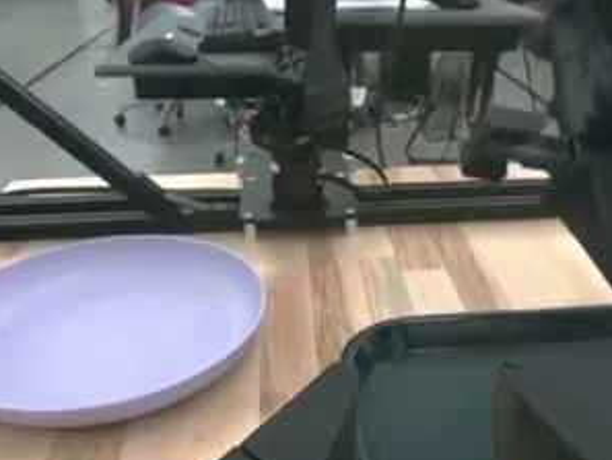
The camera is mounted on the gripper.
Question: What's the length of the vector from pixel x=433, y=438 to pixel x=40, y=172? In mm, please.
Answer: Looks like 2827 millimeters.

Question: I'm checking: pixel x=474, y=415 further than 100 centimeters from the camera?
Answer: no

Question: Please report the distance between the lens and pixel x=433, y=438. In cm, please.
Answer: Roughly 42.7 centimeters from the viewpoint.

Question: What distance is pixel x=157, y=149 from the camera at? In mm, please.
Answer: It's about 3233 millimeters away.

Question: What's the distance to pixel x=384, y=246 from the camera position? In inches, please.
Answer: I'd say 27.1 inches.

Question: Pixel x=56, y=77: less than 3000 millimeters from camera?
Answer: no

